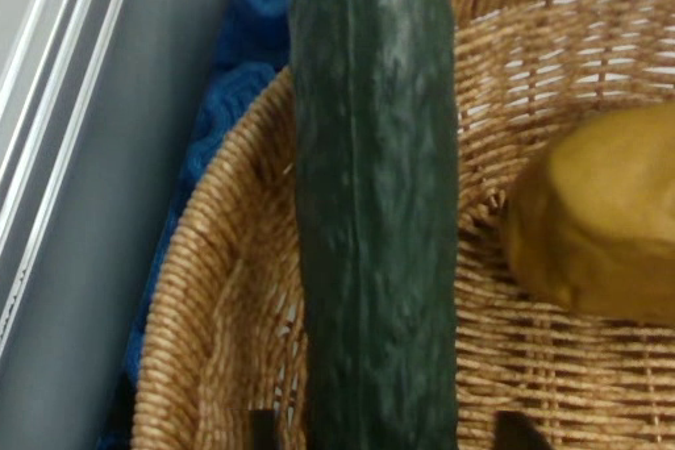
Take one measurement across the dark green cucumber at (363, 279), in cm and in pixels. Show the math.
Physical span ≈ 3.6 cm
Opposite edges: (302, 281), (452, 277)
Apparent span = sqrt((452 - 302)^2 + (281 - 277)^2) = 150 px
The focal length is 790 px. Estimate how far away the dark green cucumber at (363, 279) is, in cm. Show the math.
Distance = focal length * physical span / apparent span = 790 * 3.6 / 150 = 19.0 cm
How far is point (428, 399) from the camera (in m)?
0.182
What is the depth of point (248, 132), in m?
0.225
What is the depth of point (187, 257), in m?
0.211
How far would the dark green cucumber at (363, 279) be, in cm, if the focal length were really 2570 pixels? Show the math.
Distance = focal length * physical span / apparent span = 2570 * 3.6 / 150 = 61.7 cm
